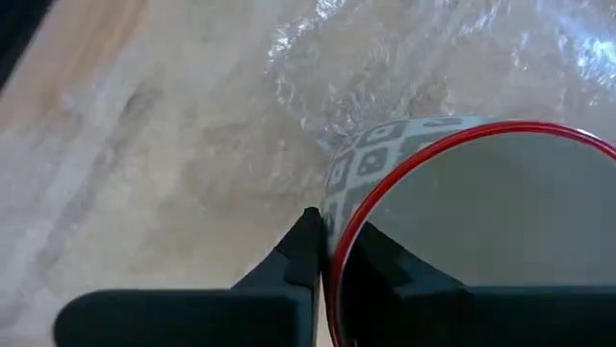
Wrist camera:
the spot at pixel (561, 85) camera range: 17.6 cm
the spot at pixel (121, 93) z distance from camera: 16.7 cm
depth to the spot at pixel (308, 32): 16.8 cm
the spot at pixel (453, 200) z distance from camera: 11.8 cm
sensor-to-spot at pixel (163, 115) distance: 16.9 cm
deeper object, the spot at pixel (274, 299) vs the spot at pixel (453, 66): The spot at pixel (453, 66)
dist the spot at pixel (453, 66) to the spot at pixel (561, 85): 6.4 cm
